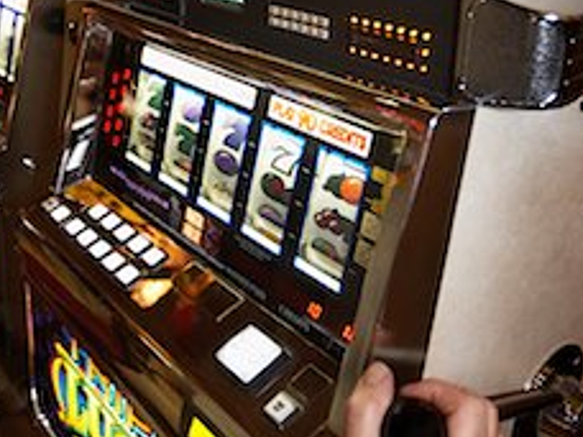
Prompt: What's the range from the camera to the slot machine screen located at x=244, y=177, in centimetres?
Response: 83.1 cm

